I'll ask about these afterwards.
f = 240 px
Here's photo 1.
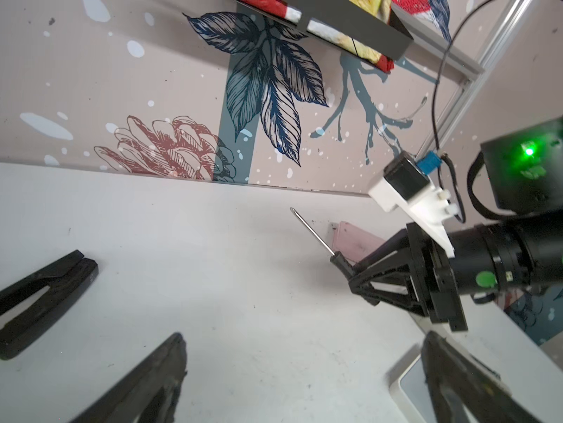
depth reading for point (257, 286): 0.38 m
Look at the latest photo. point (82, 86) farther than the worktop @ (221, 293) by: 0.08 m
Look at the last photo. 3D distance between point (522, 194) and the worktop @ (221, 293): 0.35 m
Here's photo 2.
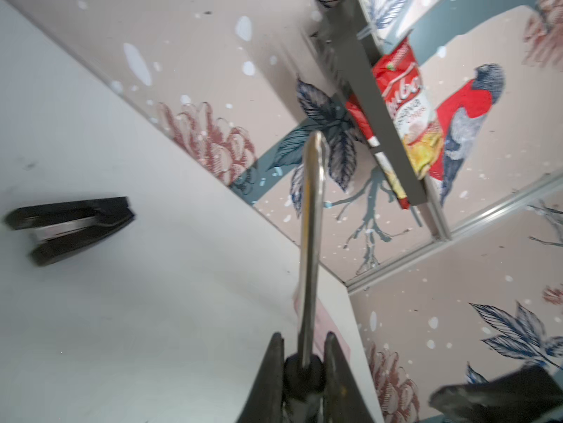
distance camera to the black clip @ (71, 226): 0.27 m
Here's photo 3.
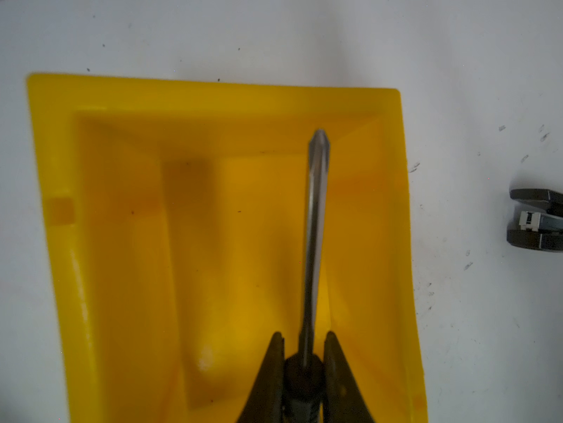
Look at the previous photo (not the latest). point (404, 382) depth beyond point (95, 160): 0.36 m
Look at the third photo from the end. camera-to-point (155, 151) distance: 0.52 m
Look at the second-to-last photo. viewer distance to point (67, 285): 0.26 m
